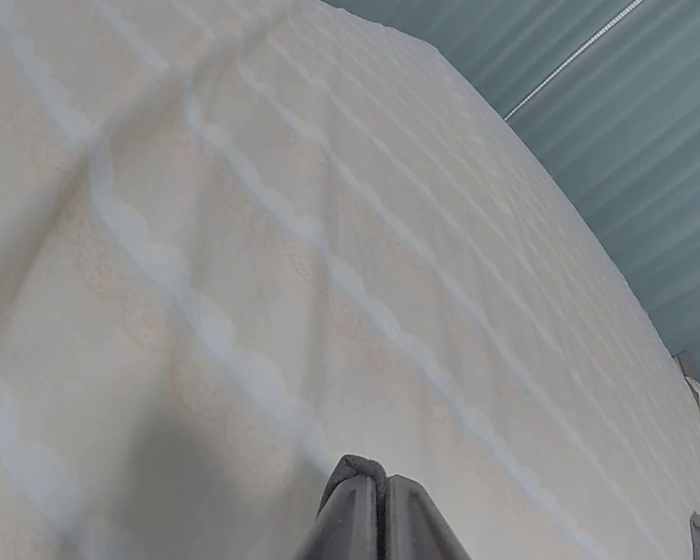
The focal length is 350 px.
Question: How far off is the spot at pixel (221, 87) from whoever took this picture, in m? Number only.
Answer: 0.219

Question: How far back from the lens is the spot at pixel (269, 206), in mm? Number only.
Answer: 184

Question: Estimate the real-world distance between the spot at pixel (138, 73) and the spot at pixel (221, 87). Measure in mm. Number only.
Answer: 56

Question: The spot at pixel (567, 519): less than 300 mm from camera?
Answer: Yes

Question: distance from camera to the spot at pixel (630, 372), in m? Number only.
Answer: 0.449

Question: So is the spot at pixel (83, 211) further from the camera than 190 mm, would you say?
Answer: No

